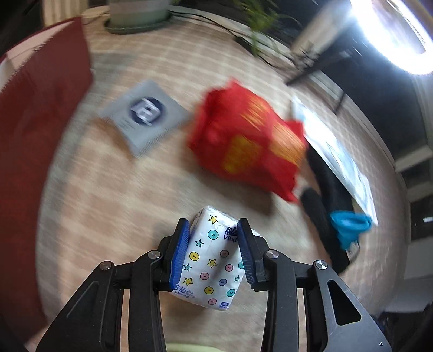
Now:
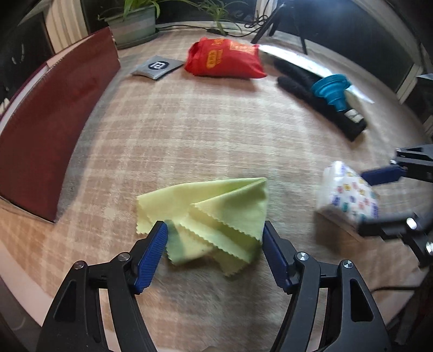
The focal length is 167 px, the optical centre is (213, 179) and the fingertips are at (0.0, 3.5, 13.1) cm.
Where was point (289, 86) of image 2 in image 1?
[312, 206]
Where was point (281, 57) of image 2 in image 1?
[320, 154]
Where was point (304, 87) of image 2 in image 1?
[324, 209]
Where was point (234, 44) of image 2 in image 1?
[276, 131]
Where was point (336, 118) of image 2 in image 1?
[336, 254]
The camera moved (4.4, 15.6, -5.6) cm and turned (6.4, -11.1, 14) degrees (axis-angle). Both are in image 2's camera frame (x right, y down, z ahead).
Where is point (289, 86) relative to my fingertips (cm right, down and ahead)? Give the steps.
Same point in image 1: (312, 206)
Lens distortion: too large to triangulate
Depth ≈ 19.8 cm
Right of the camera ≈ 11.2 cm
Down from the camera ≈ -13.7 cm
From the fingertips = (right, down, depth) - fingertips = (11.2, -13.7, 19.8) - (0.0, 3.5, 13.1) = (11.2, -17.2, 6.7) cm
Between the fingers? no
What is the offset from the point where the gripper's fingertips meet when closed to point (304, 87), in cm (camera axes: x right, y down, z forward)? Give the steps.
Same point in image 1: (324, 209)
Lens distortion: too large to triangulate
Depth ≈ 19.5 cm
Right of the camera ≈ 13.6 cm
Down from the camera ≈ -13.8 cm
From the fingertips = (right, down, depth) - fingertips = (13.6, -13.8, 19.5) - (0.0, 3.5, 13.1) = (13.6, -17.3, 6.4) cm
Between the fingers? no
